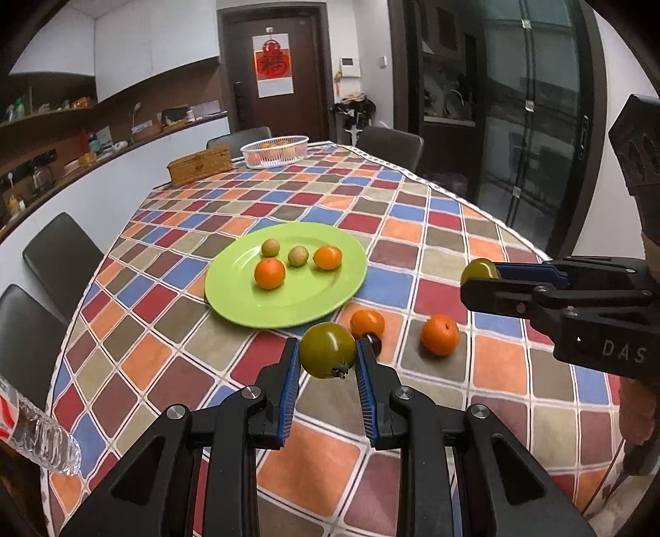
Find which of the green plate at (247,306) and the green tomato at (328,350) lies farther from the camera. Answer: the green plate
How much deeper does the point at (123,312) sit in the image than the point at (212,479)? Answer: 26.4 centimeters
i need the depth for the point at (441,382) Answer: 20.7 centimeters
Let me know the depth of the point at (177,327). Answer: 28.0 centimeters
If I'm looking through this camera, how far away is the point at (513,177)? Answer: 102.1 centimeters
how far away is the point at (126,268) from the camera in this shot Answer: 40.3 centimeters
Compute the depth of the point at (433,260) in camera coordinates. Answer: 34.7 centimeters
